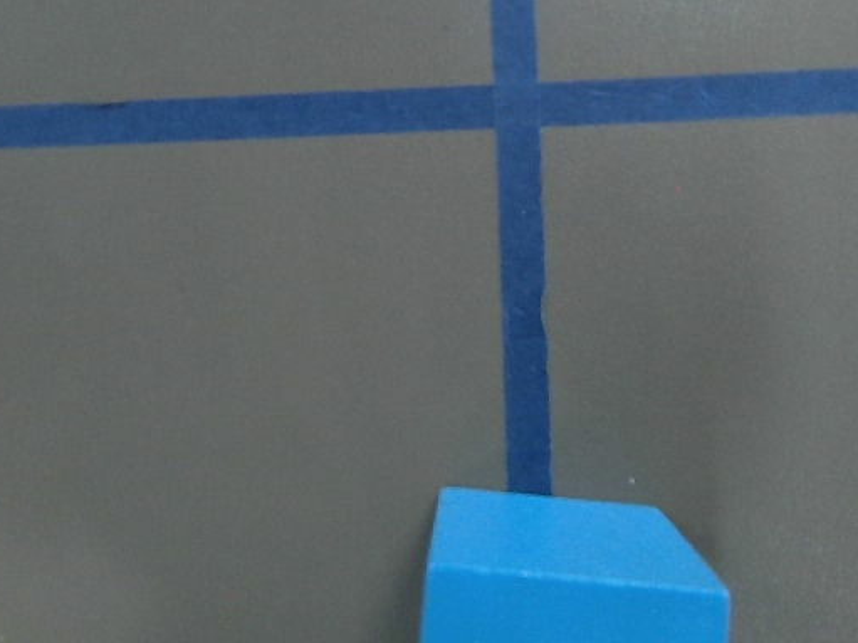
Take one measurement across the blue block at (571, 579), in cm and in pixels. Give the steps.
True span ≈ 4.7 cm
Edge pixels: (427, 579), (719, 579)
Apparent span = 719 − 427 = 292 px
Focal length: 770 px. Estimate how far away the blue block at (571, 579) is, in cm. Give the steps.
Distance = focal length × true span ÷ apparent span = 770 × 4.7 ÷ 292 = 12.4 cm
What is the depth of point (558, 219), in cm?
17.3
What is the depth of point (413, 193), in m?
0.17
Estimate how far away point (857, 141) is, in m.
0.17
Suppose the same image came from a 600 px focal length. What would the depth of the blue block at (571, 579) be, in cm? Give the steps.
Distance = focal length × true span ÷ apparent span = 600 × 4.7 ÷ 292 = 9.7 cm
